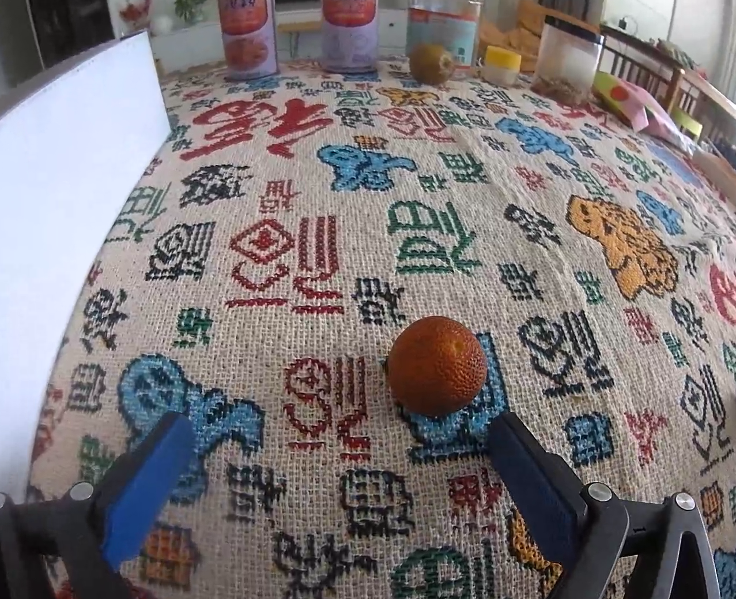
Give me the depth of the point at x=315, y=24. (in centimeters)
188.3

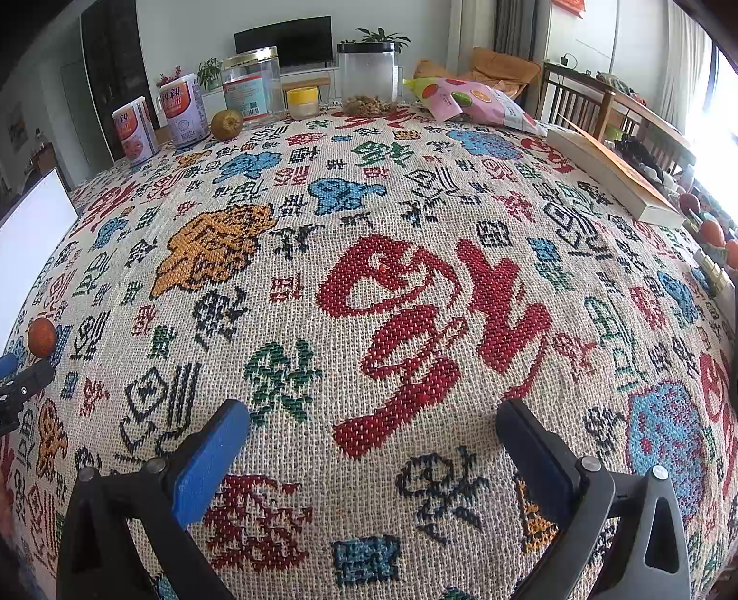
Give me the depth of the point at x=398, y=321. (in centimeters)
13.5

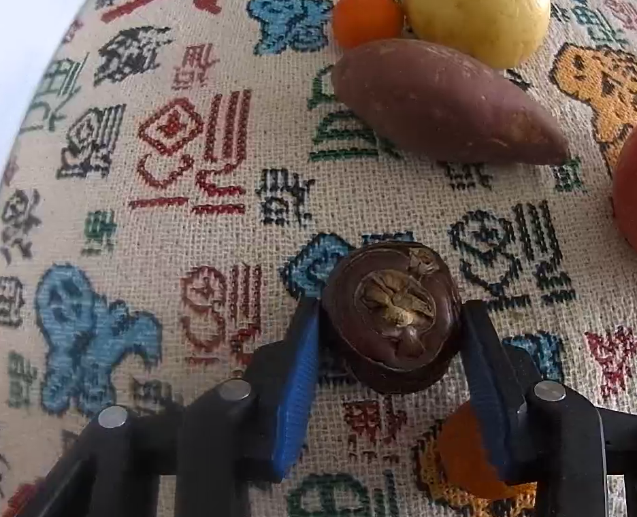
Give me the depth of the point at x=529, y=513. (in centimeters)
10.2

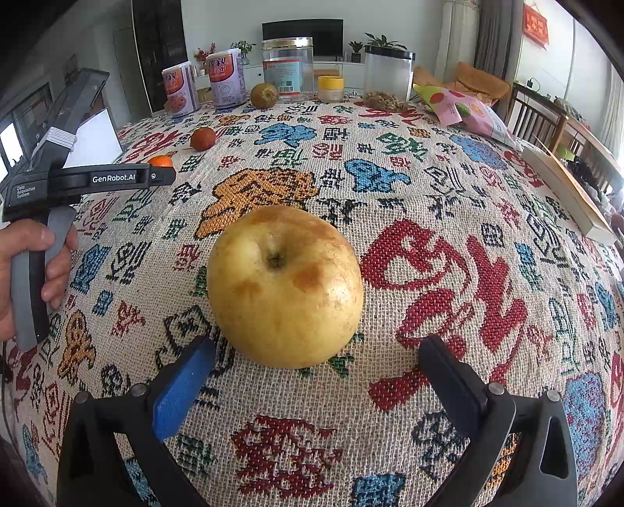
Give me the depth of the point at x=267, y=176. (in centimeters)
19.7

